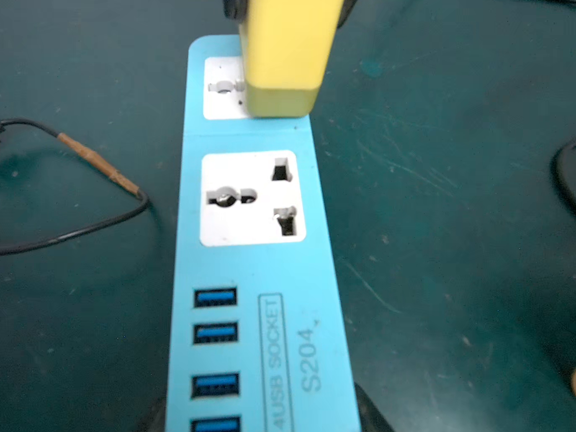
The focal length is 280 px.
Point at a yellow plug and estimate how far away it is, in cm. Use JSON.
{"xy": [289, 25], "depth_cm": 7.3}
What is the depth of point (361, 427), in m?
0.069
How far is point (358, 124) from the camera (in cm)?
14.2
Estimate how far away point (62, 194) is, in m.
0.122
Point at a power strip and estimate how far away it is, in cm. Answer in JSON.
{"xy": [264, 421], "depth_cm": 6.7}
